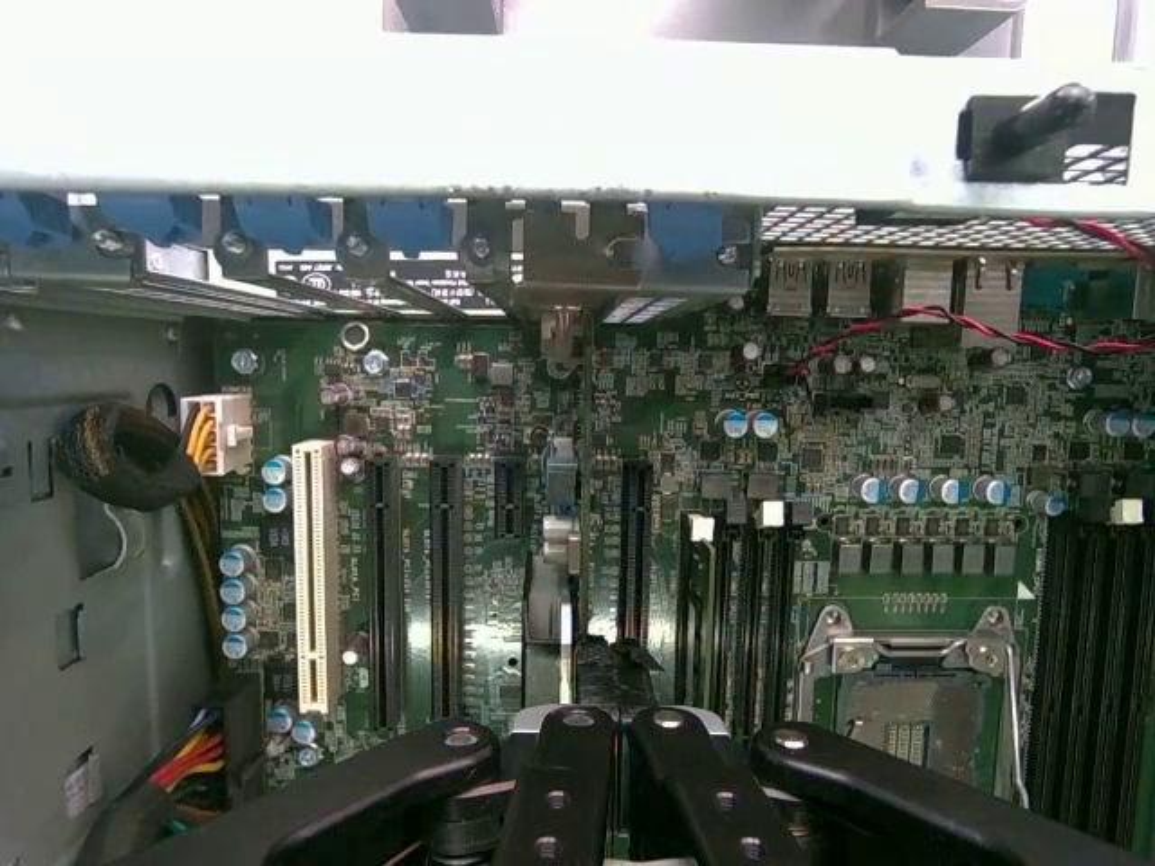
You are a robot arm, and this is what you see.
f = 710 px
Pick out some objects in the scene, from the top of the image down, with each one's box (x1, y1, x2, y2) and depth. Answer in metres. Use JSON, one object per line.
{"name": "blue slot bracket", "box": [365, 198, 453, 258], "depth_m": 0.104}
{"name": "green motherboard", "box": [217, 298, 1155, 801], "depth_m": 0.234}
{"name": "white power connector", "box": [180, 393, 253, 476], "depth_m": 0.209}
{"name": "black cable bundle", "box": [56, 402, 224, 677], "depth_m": 0.171}
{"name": "white expansion slot", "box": [291, 440, 341, 713], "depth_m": 0.218}
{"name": "blue capacitor", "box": [260, 455, 292, 487], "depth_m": 0.223}
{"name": "black memory slot", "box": [430, 456, 464, 718], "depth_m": 0.230}
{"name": "black memory slot", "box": [493, 456, 525, 539], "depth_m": 0.227}
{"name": "black memory slot", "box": [368, 458, 408, 727], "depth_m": 0.234}
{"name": "black memory slot", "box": [617, 460, 653, 644], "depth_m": 0.228}
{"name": "blue capacitor", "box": [262, 487, 291, 514], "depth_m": 0.224}
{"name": "black memory slot", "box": [673, 514, 709, 705], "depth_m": 0.234}
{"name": "black memory slot", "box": [1027, 516, 1155, 846], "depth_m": 0.240}
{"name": "black memory slot", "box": [747, 523, 798, 731], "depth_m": 0.233}
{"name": "blue capacitor", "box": [218, 545, 260, 577], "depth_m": 0.225}
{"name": "blue capacitor", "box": [218, 574, 256, 604], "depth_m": 0.226}
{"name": "blue capacitor", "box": [220, 601, 256, 633], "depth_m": 0.226}
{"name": "blue capacitor", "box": [222, 628, 260, 660], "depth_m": 0.227}
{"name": "blue capacitor", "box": [267, 702, 296, 736], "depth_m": 0.231}

